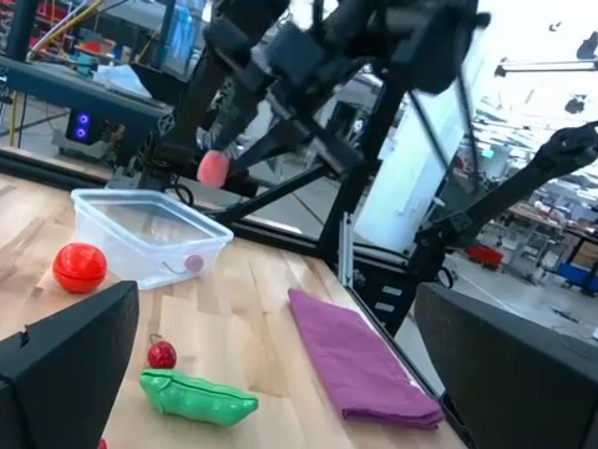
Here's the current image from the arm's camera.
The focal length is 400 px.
**Question:** Which one's nearer to the gripper jaws — the red ball at 80,262 or the green pod at 182,394?
**Answer:** The green pod.

